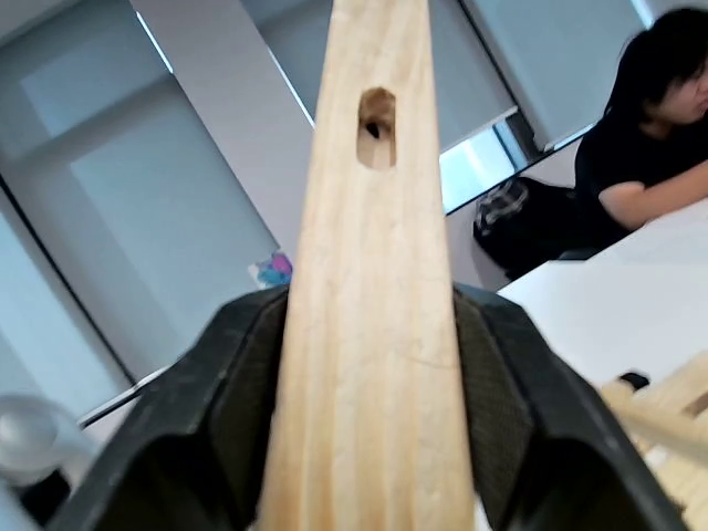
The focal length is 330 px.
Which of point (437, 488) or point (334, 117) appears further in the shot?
point (334, 117)

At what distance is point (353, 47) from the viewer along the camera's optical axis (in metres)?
0.099

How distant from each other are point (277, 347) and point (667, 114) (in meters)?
1.189

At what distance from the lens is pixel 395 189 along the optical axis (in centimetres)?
8.5

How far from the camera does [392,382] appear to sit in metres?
0.069

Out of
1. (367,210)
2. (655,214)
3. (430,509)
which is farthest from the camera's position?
(655,214)

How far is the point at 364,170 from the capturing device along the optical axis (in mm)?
87

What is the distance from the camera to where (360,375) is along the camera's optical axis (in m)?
0.069

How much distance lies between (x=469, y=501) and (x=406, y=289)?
0.140ft

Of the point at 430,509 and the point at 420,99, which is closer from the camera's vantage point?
the point at 430,509

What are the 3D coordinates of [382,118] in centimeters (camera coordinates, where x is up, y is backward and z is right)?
(4.7, -9.8, 0.7)

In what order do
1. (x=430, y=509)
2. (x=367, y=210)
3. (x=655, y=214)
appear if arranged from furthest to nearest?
(x=655, y=214), (x=367, y=210), (x=430, y=509)

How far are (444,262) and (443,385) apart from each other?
1.11 inches

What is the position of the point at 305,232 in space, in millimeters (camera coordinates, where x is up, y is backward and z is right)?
(12, -83, -13)

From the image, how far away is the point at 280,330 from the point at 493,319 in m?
0.045

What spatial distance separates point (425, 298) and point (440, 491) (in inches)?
1.48

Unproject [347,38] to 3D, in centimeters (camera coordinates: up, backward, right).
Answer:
(7.3, -10.1, -0.3)

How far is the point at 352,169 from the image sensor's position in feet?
0.285

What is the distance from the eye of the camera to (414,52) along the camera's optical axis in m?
0.098

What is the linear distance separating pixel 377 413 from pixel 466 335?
0.080 ft

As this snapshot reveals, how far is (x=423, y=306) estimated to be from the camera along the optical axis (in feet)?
0.245

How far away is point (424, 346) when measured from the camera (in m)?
0.071
